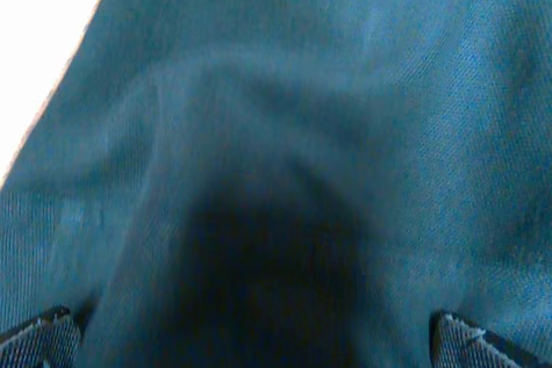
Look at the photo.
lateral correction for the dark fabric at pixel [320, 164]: right
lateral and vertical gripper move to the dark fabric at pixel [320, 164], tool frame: right 19 mm, then up 33 mm
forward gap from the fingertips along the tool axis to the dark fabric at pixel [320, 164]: 30 mm
